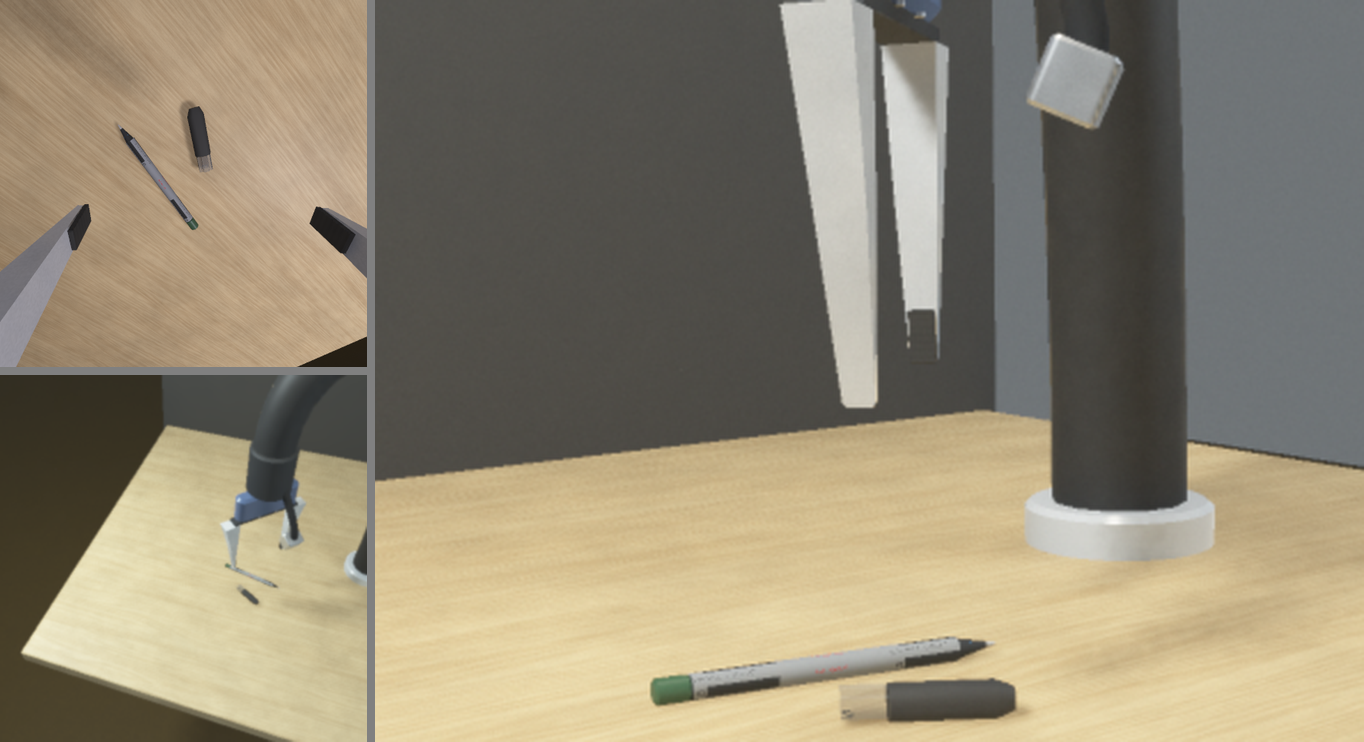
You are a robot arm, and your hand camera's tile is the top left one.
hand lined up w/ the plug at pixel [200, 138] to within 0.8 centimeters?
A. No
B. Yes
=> A. No
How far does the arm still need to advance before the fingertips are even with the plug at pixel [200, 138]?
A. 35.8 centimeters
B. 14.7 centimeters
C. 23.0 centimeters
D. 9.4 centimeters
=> D. 9.4 centimeters
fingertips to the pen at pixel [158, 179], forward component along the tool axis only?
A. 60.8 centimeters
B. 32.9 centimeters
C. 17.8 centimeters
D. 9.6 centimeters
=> D. 9.6 centimeters
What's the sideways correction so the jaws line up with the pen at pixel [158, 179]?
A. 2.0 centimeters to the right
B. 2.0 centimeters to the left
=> B. 2.0 centimeters to the left
